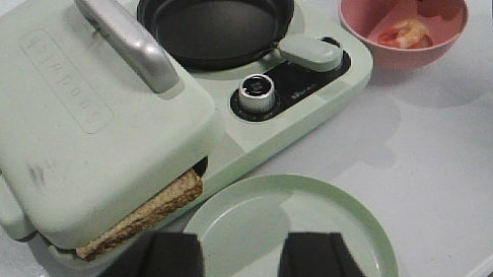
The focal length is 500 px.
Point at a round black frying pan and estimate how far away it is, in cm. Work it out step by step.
Location: (218, 13)
Endpoints: (137, 14), (292, 14)
Apparent size = 292 - 137 = 155 px
Actual size ≈ 16.4 cm
Distance from the camera = focal length * actual size / apparent size = 500 * 16.4 / 155 = 52.9 cm
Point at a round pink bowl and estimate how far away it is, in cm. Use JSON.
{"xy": [376, 1], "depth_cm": 58.8}
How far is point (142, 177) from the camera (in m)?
0.372
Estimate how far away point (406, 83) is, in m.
0.553
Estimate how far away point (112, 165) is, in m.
0.371
